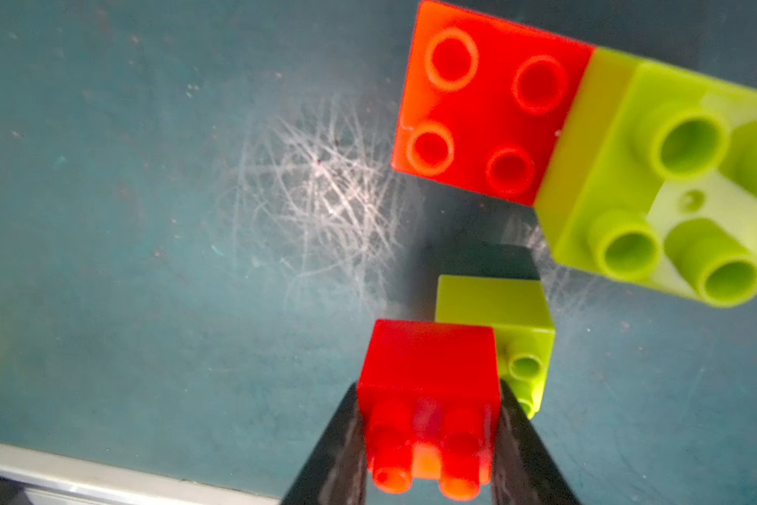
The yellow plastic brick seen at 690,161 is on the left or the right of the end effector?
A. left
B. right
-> B
